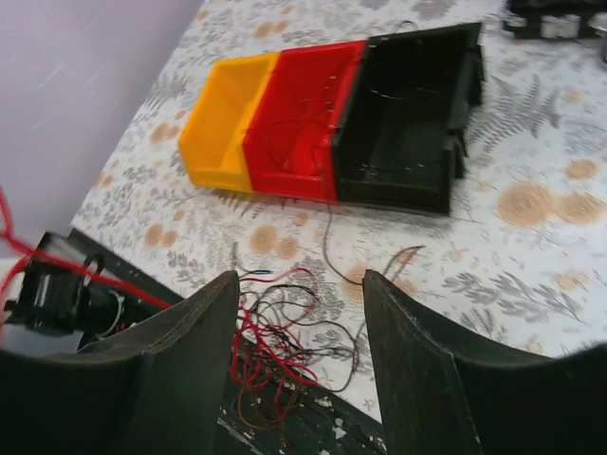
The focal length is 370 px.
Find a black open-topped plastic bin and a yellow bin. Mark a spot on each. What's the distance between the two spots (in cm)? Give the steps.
Black open-topped plastic bin: pixel (399, 147), depth ≈ 42.2 cm
Yellow bin: pixel (213, 133), depth ≈ 54.5 cm
Gap in the image plane ≈ 24.5 cm
Depth gap = 54.5 - 42.2 = 12.3 cm
Total distance = √(gap in the image plane² + depth gap²) = √(24.5² + 12.3²) = 27.4 cm
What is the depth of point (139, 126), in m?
0.74
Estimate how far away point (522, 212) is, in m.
0.34
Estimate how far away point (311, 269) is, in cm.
42.4
